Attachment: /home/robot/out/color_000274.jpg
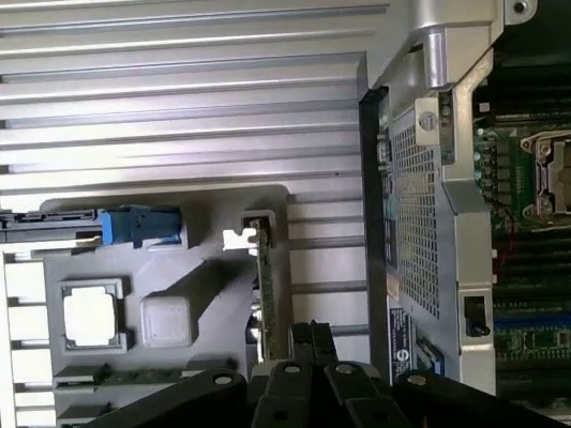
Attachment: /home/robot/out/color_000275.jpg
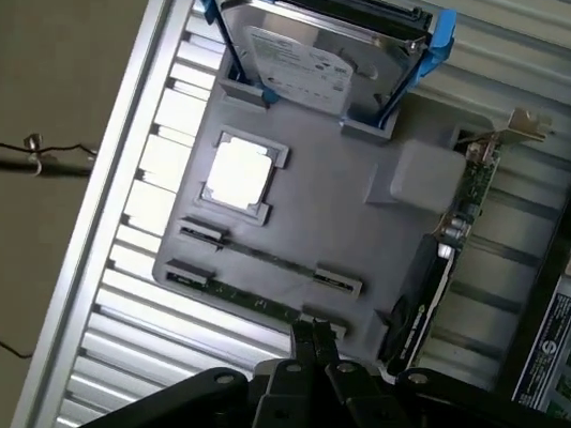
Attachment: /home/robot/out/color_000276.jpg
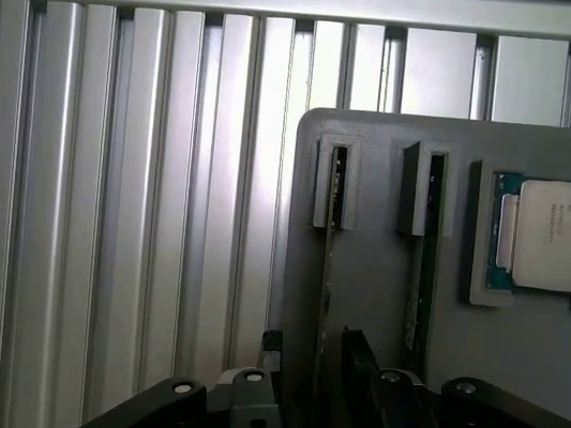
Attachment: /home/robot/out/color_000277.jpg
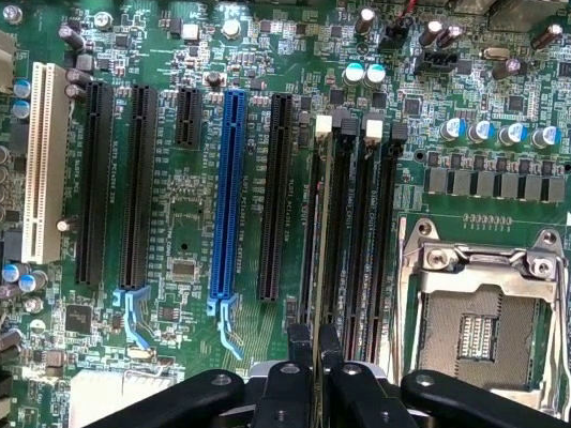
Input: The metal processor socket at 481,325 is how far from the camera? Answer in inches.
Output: About 7.4 inches
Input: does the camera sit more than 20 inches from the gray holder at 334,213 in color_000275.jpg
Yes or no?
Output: No
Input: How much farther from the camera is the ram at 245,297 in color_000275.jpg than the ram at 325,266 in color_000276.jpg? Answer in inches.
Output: 6.6 inches
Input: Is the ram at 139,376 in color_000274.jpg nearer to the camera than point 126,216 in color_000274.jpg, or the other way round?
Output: Point 126,216 in color_000274.jpg
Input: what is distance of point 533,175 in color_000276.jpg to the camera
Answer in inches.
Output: About 6.9 inches
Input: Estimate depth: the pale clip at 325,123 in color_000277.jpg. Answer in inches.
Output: About 6.7 inches
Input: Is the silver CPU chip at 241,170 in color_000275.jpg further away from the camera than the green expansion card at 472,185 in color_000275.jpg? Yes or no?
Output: Yes
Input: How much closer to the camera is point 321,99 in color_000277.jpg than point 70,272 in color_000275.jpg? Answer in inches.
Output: 6.3 inches
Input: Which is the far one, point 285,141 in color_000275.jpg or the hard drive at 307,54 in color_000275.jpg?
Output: Point 285,141 in color_000275.jpg
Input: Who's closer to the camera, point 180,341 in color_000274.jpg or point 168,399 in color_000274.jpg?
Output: Point 168,399 in color_000274.jpg
